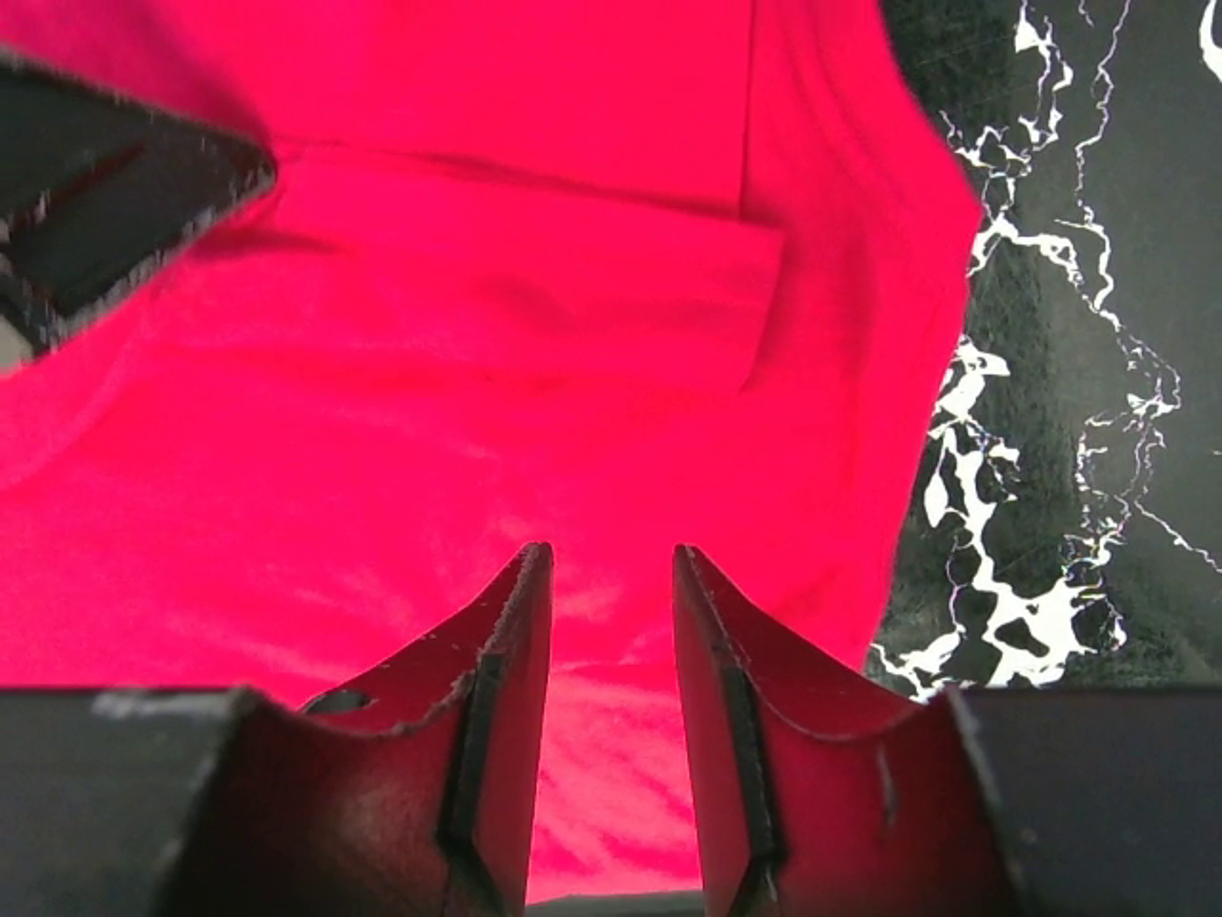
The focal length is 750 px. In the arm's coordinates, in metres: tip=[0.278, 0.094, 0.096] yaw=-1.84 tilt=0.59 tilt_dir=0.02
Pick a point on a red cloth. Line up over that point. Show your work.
Red cloth: at (596, 277)
Going straight down, the gripper lands at: (664, 450)
Gap right in the image ≈ -0.018 m
Gap up in the image ≈ 0.051 m
Image right, in the arm's axes = (cos(yaw), sin(yaw)) = (cos(-1.84), sin(-1.84)) = (-0.266, -0.964)
Image up, in the arm's axes = (-sin(yaw), cos(yaw)) = (0.964, -0.266)
Move = gap right × image right + gap up × image up = -0.018 × (-0.266, -0.964) + 0.051 × (0.964, -0.266) = (0.054, 0.004) m
New position = tip + move = (0.278, 0.094) + (0.054, 0.004) = (0.332, 0.098) m
Length of the move = √(0.054² + 0.004²) = 0.054 m
Lined up to begin with (within 0.02 m)? 0.054 ≥ 0.02, so no
